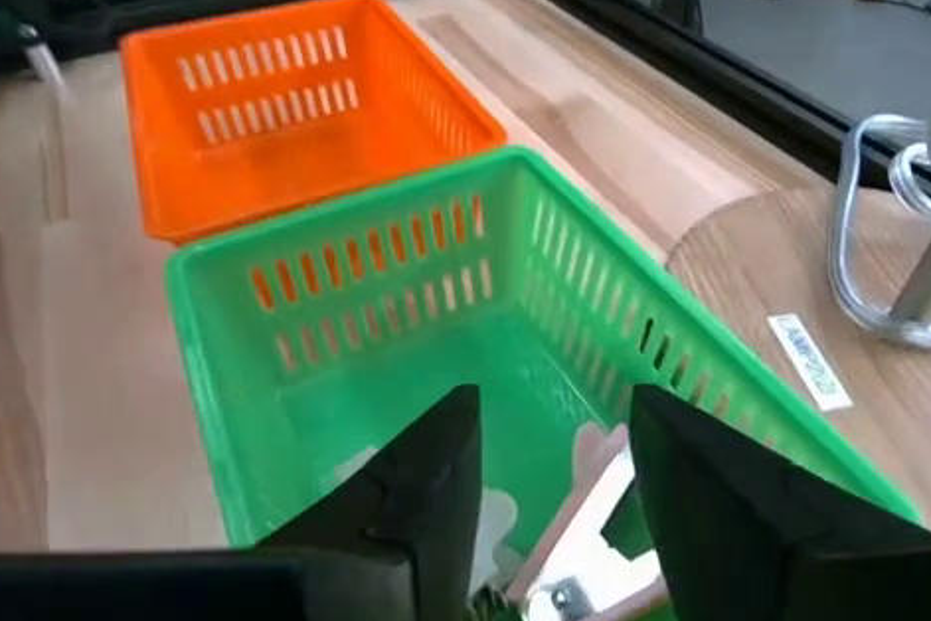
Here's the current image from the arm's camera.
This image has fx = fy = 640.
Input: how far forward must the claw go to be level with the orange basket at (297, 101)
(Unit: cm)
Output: Measured along the approach axis, the fingertips are short of the orange basket at (297, 101) by 23.0 cm.
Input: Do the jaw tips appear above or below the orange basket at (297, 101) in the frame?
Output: The jaw tips appear below the orange basket at (297, 101) in the frame.
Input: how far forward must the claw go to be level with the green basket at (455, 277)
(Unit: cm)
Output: Measured along the approach axis, the fingertips are short of the green basket at (455, 277) by 11.0 cm.
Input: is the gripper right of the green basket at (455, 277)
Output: yep
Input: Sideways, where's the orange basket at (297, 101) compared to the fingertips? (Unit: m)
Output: The lateral move that lines the hand up with the orange basket at (297, 101) is 0.113 m left.
